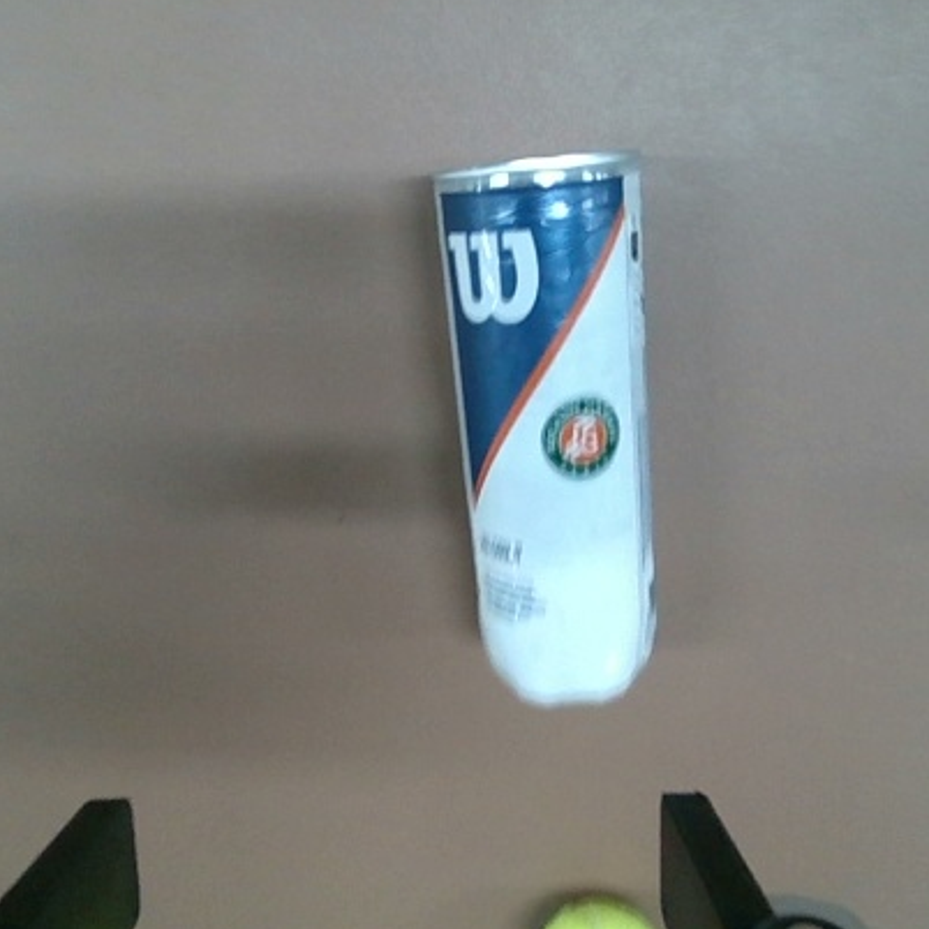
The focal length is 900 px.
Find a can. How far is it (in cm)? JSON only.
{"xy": [537, 232], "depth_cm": 29.4}
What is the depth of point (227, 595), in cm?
42.7
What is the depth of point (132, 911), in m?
0.15
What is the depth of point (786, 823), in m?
0.45
